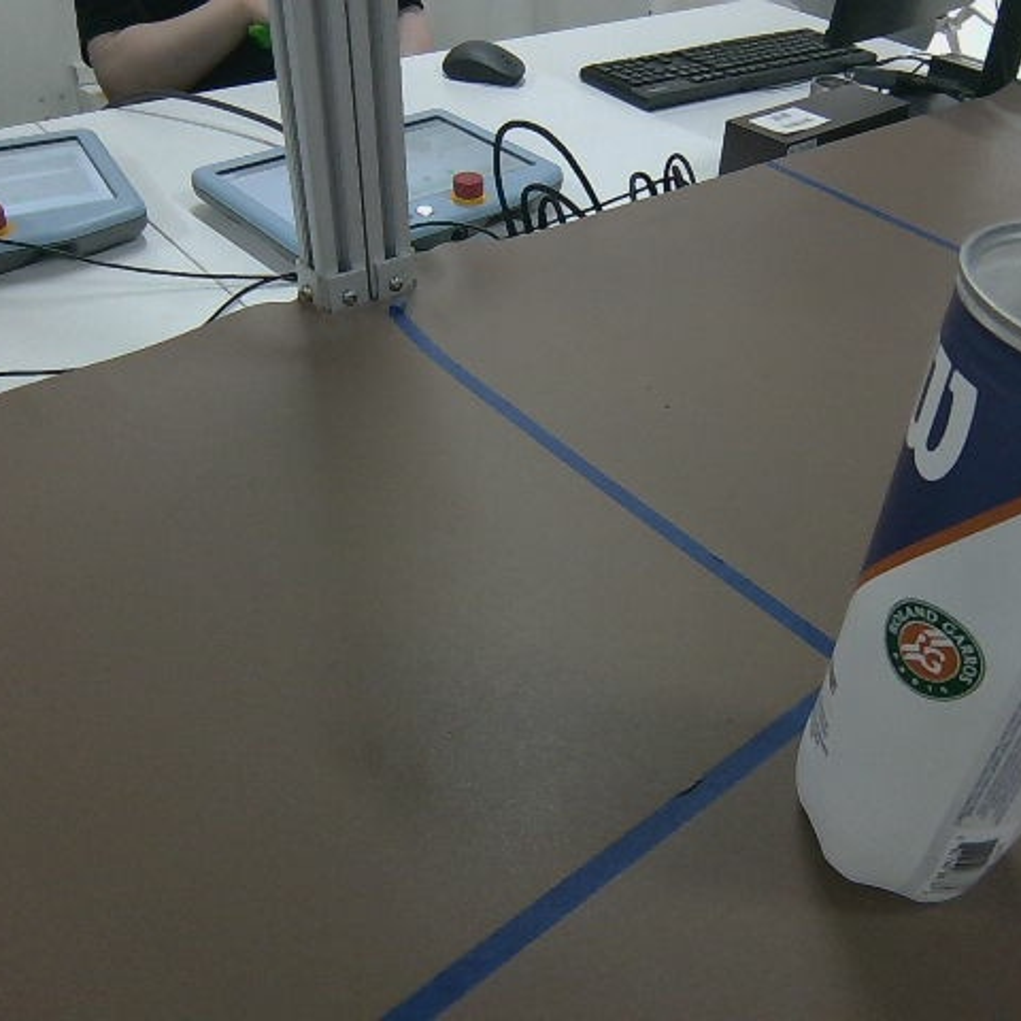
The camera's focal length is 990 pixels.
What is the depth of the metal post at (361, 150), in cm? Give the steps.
Actual span: about 6.4 cm
Edges: (288, 156), (403, 148)
Span in the image = sqrt((403 - 288)^2 + (156 - 148)^2) = 115 px
Depth = focal length * actual span / span in the image = 990 * 6.4 / 115 = 55.1 cm
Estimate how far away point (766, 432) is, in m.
0.54
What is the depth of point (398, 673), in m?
0.39
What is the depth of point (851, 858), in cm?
32.5
